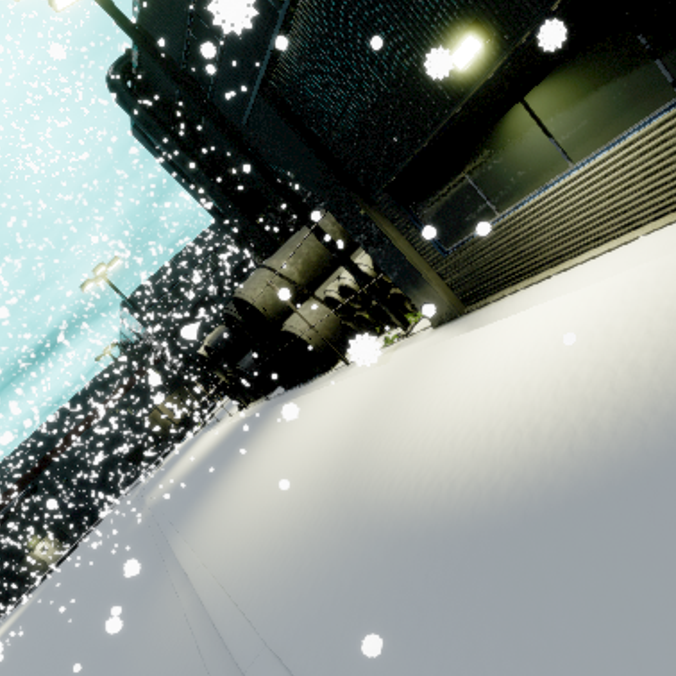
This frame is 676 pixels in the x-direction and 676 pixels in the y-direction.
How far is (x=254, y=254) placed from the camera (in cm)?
3515

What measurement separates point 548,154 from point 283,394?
1601cm

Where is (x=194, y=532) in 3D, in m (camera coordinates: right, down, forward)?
(-3.29, 4.51, 12.93)

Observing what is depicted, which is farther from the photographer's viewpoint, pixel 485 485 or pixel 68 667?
pixel 68 667

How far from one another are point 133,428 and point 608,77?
2561 inches

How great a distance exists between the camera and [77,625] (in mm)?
17082

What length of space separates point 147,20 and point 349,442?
24.1 m

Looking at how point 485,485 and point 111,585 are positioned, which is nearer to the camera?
point 485,485

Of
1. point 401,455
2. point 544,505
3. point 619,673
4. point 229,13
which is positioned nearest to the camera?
point 229,13

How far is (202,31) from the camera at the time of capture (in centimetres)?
2424

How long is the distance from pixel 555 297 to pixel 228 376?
73.7 feet

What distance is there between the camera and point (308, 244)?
61.7 feet

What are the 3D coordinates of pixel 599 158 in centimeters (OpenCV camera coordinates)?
(302, -202, 669)

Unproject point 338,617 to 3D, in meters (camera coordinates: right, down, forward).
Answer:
(0.01, 2.41, 4.67)

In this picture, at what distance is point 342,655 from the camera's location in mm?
4155

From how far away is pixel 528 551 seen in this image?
137 inches

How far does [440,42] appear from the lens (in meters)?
7.15

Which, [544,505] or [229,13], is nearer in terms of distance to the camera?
[229,13]

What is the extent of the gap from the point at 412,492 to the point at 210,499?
10380 mm

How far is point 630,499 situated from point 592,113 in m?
4.94

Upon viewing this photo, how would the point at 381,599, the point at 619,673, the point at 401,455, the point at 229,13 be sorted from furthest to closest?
the point at 401,455
the point at 381,599
the point at 619,673
the point at 229,13

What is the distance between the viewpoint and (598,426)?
157 inches

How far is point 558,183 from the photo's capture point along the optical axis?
7297 mm
